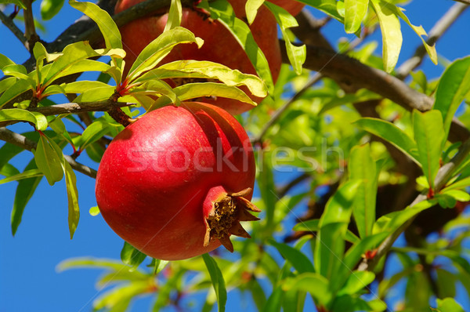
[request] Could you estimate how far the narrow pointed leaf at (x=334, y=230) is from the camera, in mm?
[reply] roughly 489 millimetres
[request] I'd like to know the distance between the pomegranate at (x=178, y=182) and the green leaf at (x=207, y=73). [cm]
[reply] roughly 6.1 centimetres
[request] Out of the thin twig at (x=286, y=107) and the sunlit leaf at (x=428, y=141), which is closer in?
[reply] the sunlit leaf
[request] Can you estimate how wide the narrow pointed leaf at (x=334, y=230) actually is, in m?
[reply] roughly 0.017 metres
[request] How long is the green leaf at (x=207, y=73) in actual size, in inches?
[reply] roughly 2.7 inches
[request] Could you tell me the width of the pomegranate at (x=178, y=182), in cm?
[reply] roughly 8.6 centimetres
